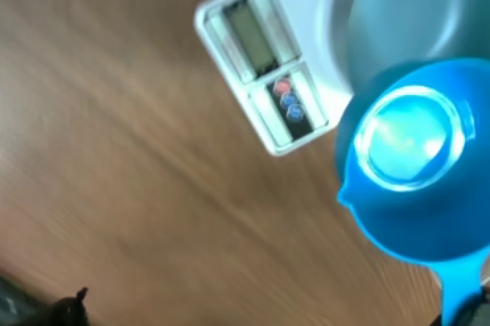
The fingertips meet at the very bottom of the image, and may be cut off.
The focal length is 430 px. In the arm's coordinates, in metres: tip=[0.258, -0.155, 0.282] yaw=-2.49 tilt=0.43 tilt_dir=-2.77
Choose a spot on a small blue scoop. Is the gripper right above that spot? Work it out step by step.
Small blue scoop: pixel (448, 149)
Spot straight below the gripper: (142, 22)
Offset right in the image ≈ 0.117 m
Offset up in the image ≈ -0.026 m
Image right, in the arm's axes = (cos(yaw), sin(yaw)) = (cos(-2.49), sin(-2.49)) = (-0.795, -0.606)
Image up, in the arm's axes = (-sin(yaw), cos(yaw)) = (0.606, -0.795)
Move = offset right × image right + offset up × image up = 0.117 × (-0.795, -0.606) + (-0.026) × (0.606, -0.795) = (-0.109, -0.050) m
New position = tip + move = (0.258, -0.155) + (-0.109, -0.050) = (0.149, -0.205) m
Length of the move = √((-0.109)² + (-0.050)²) = 0.120 m
Lined up (within 0.02 m)? 0.120 ≥ 0.02, so no
